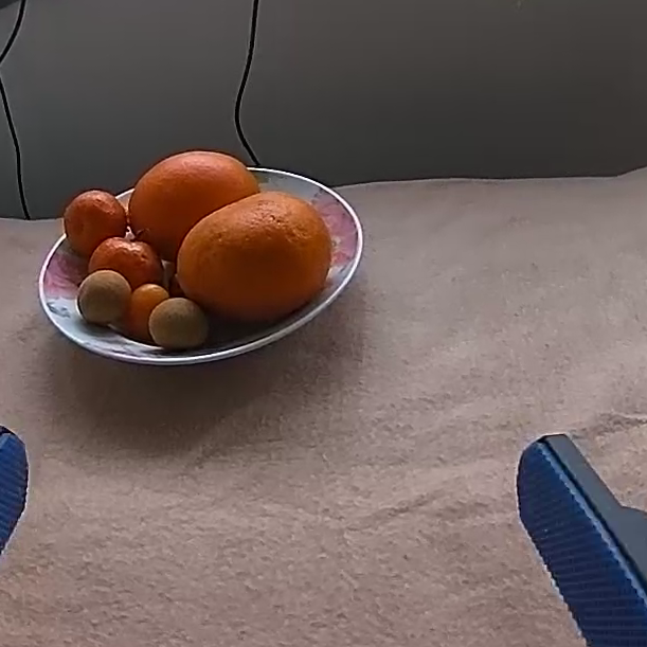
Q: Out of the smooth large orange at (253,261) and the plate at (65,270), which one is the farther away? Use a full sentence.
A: Seen from the camera, of the smooth large orange at (253,261) and the plate at (65,270) the further one is the plate.
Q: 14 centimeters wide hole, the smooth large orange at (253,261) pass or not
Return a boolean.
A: true
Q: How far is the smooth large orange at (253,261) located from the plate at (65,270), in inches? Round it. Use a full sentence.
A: Between the smooth large orange at (253,261) and the plate at (65,270), the distance is 5 inches.
